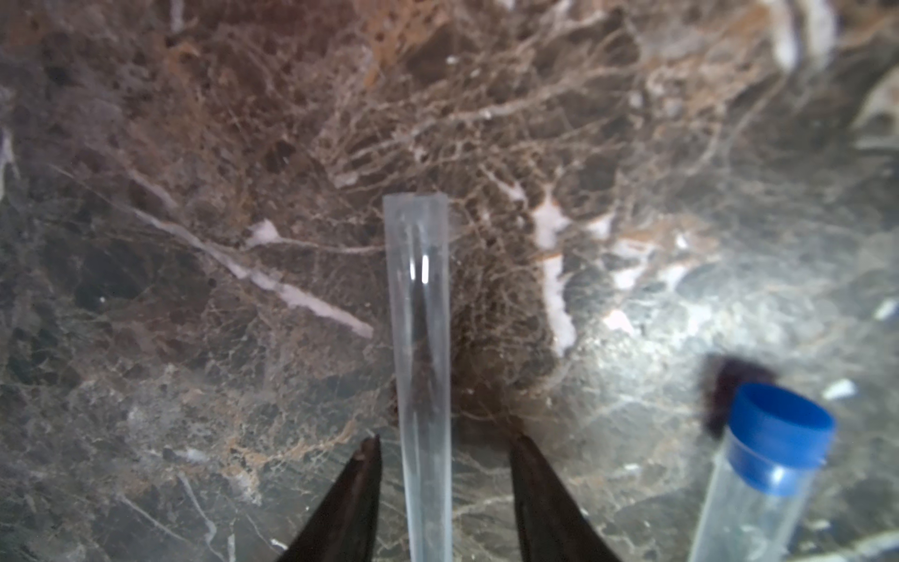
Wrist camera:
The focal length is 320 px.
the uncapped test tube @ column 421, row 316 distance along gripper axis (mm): 13
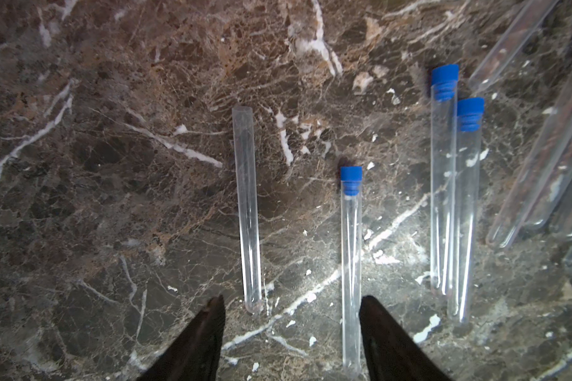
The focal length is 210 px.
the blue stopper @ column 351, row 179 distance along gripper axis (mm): 78
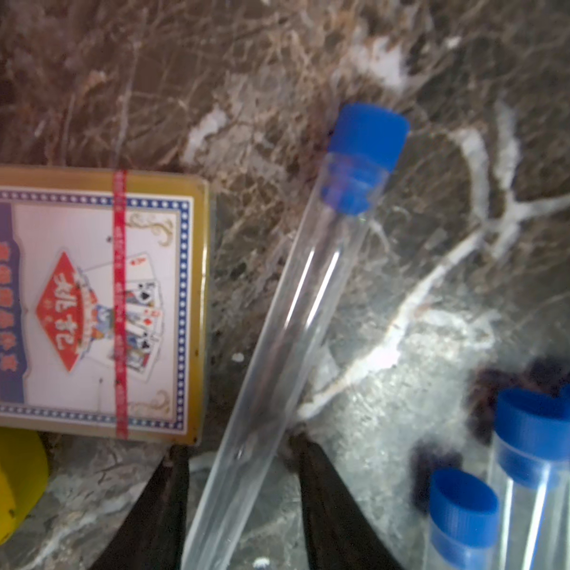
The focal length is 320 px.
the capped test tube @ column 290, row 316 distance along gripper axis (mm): 13
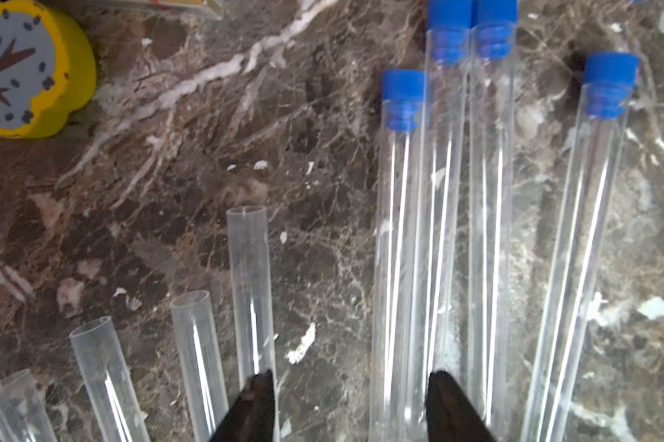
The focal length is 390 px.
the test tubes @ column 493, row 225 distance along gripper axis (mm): 65
